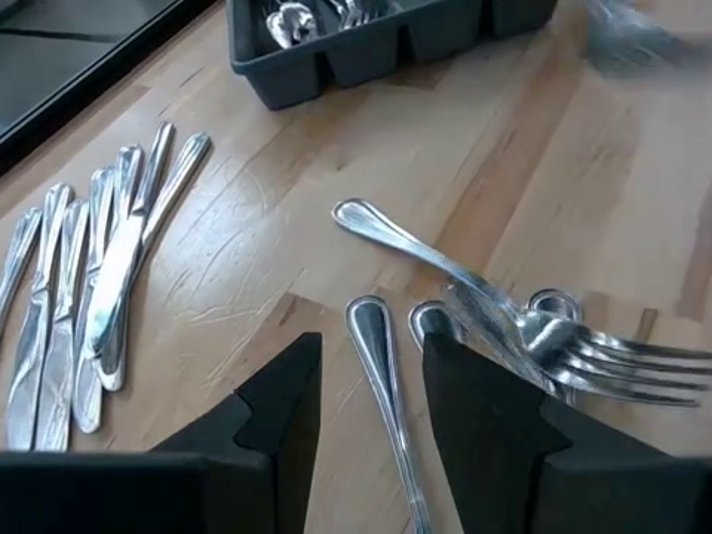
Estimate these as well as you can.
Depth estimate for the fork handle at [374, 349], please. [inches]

8.5 in

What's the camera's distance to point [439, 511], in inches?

6.8 in

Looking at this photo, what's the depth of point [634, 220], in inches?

9.1 in

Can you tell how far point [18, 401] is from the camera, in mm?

237 mm

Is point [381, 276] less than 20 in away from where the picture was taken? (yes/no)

Yes

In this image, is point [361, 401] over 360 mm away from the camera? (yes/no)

No

